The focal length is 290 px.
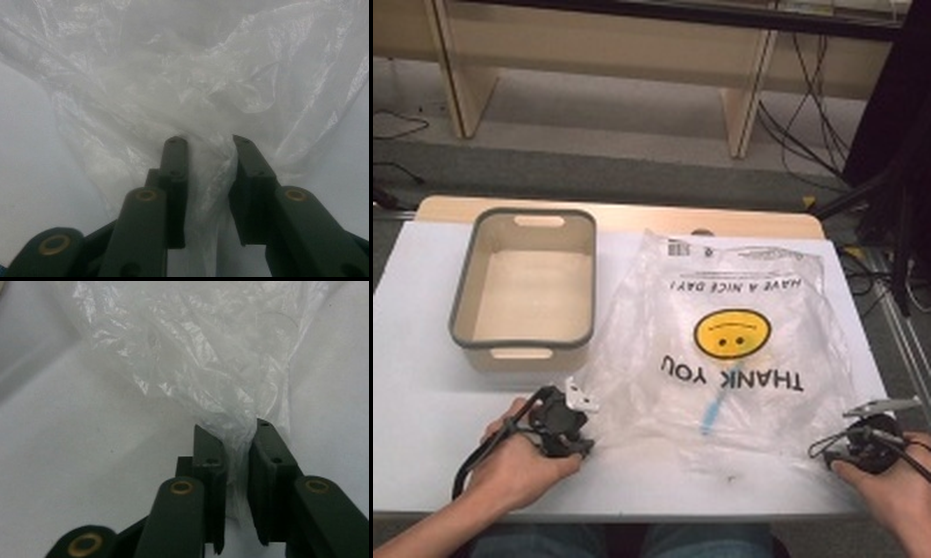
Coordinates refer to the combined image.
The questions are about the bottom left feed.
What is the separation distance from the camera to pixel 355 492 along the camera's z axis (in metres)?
0.106

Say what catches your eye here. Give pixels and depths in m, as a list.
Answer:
- bag [193,343]: 0.101 m

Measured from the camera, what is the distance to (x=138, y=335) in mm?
103

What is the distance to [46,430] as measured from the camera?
11.7cm

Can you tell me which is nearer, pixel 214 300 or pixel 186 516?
pixel 186 516

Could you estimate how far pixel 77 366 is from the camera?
0.123 meters

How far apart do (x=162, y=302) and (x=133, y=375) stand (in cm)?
2.9

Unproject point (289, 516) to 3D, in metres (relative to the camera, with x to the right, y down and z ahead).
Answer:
(0.027, 0.025, 0.071)

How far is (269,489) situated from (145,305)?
0.250 ft

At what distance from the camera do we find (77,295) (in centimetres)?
10.8

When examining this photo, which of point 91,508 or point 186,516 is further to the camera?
point 91,508

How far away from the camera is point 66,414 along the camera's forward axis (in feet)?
0.388

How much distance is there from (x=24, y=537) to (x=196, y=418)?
7.7 cm

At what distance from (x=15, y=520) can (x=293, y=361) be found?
0.122 m

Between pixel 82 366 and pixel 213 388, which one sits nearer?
pixel 213 388

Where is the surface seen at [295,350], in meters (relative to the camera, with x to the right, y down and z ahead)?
(0.043, -0.027, 0.108)

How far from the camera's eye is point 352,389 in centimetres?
11.5

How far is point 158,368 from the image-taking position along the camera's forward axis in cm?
10.1
